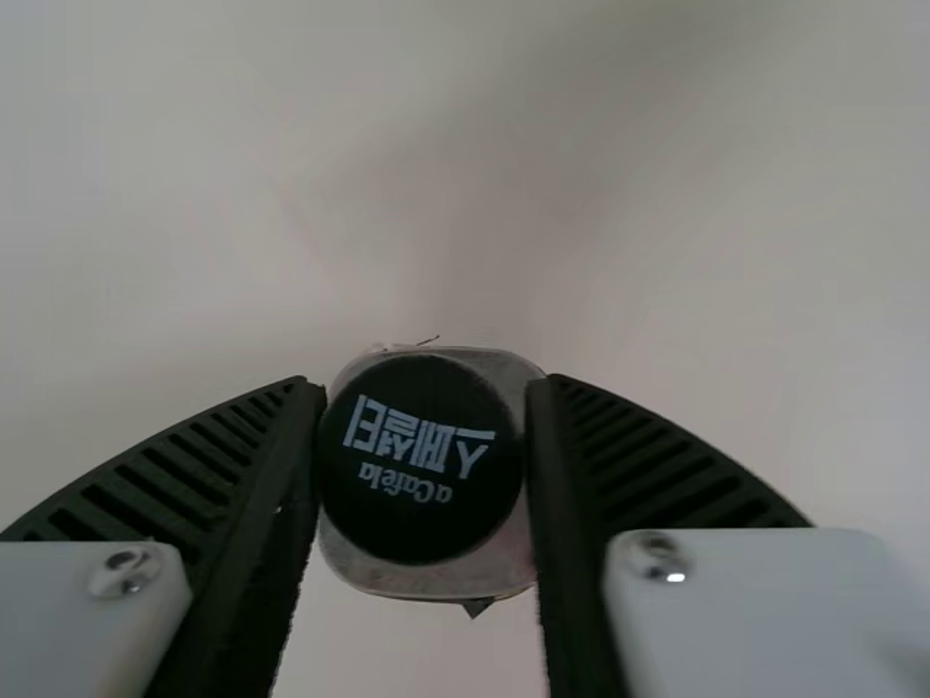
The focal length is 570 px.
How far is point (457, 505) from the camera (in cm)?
10.8
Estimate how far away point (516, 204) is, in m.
0.294
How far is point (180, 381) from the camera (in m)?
0.270
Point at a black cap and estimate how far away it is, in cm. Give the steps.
Position in the image: (417, 450)
Edges: (408, 354), (428, 561)
Apparent size = sqrt((428 - 408)^2 + (561 - 354)^2) = 208 px
Real size: about 4.0 cm
Depth = focal length * real size / apparent size = 570 * 4.0 / 208 = 11.0 cm
